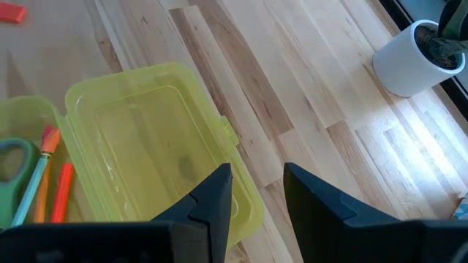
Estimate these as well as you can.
<question>Relative to the gripper's fingertips, what are the x, y and z of the green-handled scissors? Camera axes x right, y down, z forward; units cm.</question>
<answer>(-22.3, 3.2, 11.0)</answer>
<question>Using the camera's axis convention (x right, y down, z forward), give the vector in cm that goes from the gripper's fingertips to the potted spiky plant.</question>
<answer>(24.9, -12.3, 22.8)</answer>
